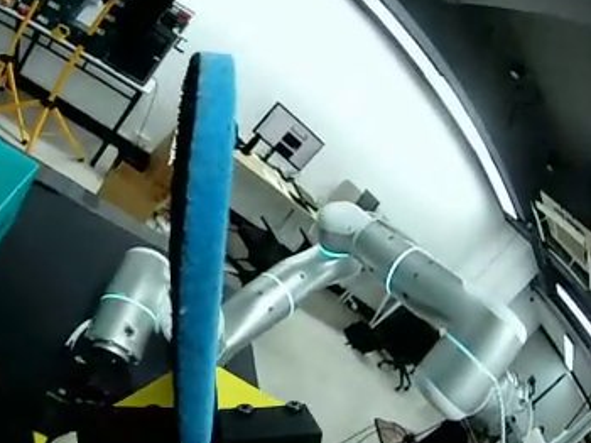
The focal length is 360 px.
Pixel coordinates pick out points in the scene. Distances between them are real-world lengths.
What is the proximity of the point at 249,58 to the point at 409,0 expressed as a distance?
59.85 inches

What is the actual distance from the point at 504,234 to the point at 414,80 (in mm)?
2863

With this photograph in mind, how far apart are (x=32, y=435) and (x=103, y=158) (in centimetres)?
273.5

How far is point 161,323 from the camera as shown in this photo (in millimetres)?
532

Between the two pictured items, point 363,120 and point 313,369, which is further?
point 363,120

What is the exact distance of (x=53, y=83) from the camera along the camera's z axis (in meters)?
2.48

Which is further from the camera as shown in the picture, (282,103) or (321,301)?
(321,301)

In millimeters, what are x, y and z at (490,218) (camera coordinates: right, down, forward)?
(2806, -58, 4524)

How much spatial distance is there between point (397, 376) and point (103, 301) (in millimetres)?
4401

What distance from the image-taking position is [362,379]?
329.0 cm

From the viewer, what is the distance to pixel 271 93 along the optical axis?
304.6 centimetres

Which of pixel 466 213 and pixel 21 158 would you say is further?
pixel 466 213

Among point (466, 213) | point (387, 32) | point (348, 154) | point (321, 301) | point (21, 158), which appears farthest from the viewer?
point (466, 213)

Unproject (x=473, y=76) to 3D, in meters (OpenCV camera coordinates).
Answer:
(1.812, -1.355, 2.962)

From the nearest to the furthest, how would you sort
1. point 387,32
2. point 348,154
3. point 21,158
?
point 21,158 → point 387,32 → point 348,154

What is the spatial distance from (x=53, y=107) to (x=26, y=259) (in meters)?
1.72

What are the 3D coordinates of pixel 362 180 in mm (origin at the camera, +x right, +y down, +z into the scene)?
(719, -432, 3737)

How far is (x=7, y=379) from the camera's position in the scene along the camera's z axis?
1.157 ft

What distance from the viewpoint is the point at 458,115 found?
3264 mm

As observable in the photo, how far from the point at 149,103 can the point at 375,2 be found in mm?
2145

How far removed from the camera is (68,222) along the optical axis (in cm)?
71.2

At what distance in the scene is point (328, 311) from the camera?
3913 millimetres

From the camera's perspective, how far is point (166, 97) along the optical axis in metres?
2.83
